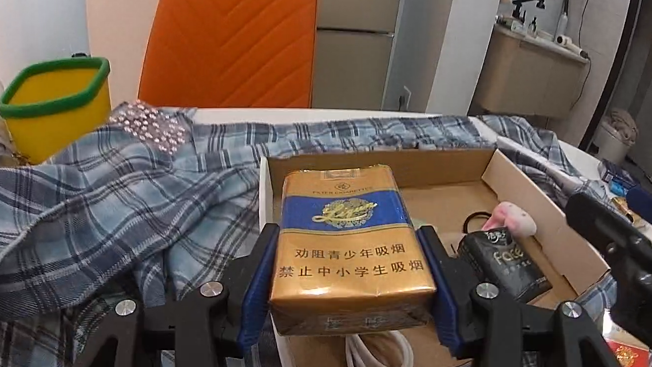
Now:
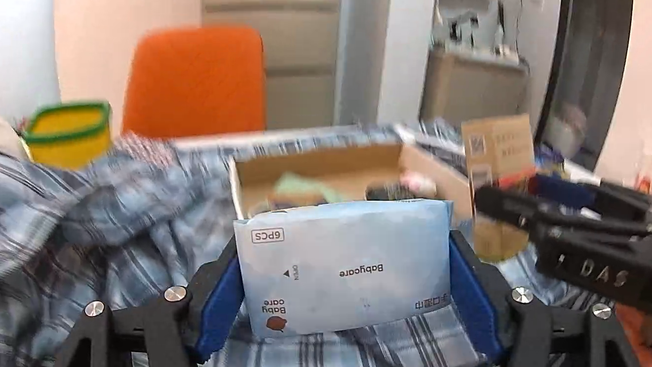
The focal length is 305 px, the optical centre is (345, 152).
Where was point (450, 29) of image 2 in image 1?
[514, 9]
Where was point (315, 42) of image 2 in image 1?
[373, 2]
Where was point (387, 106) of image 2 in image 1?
[444, 83]
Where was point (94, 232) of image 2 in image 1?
[42, 291]
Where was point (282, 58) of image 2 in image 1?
[335, 16]
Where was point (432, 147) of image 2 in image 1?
[520, 156]
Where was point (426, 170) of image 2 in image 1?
[522, 196]
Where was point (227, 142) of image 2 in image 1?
[261, 117]
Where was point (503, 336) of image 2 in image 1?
on the gripper
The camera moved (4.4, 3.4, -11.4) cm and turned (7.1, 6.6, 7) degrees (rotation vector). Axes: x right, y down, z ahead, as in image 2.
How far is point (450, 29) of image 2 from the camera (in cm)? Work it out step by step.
Match in image 1: (514, 9)
Lens distortion: too large to triangulate
Estimated depth ≈ 180.5 cm
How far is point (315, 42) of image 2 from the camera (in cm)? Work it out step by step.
Match in image 1: (373, 2)
Lens distortion: too large to triangulate
Estimated depth ≈ 108.9 cm
